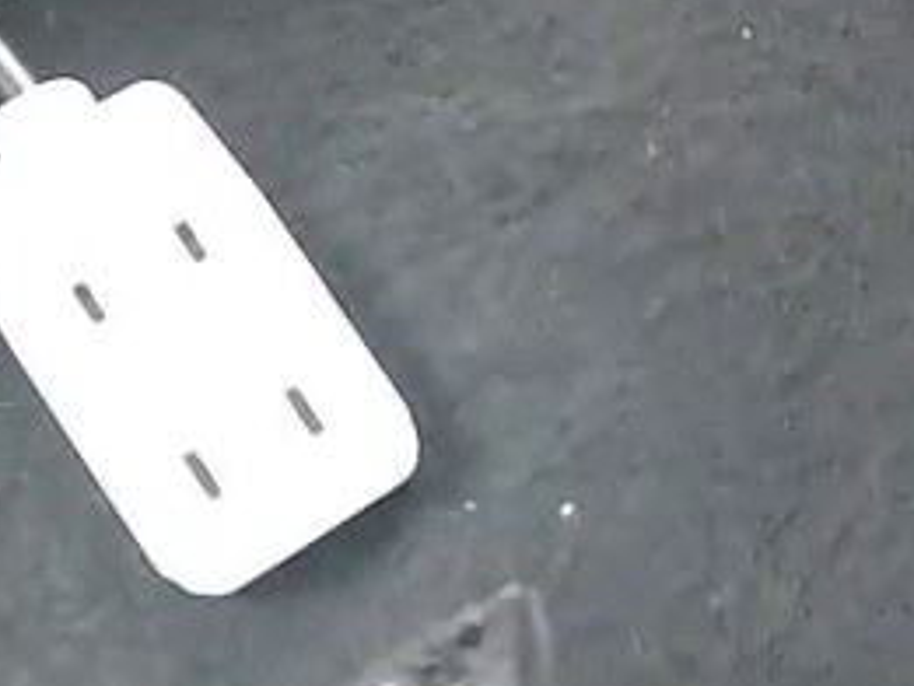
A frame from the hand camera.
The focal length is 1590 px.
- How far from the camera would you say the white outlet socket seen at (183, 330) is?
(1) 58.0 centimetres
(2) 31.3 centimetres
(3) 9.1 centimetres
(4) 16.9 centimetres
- (4) 16.9 centimetres
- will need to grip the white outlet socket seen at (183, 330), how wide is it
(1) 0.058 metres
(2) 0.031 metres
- (2) 0.031 metres
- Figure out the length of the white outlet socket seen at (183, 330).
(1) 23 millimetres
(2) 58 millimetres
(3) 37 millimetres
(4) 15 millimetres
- (2) 58 millimetres
